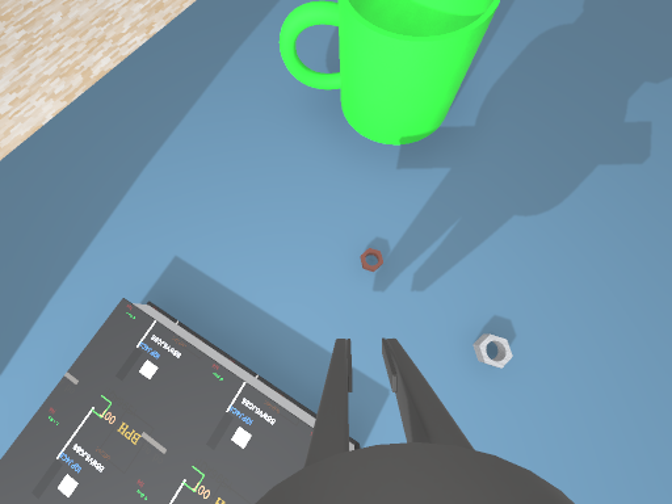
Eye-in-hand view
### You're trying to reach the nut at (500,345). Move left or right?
right

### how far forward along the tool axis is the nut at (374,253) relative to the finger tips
4.1 cm

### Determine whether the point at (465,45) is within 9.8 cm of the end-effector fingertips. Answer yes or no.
no

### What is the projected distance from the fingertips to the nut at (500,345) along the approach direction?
1.9 cm

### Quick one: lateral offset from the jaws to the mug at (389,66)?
right by 1.1 cm

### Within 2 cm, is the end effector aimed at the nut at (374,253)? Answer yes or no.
no

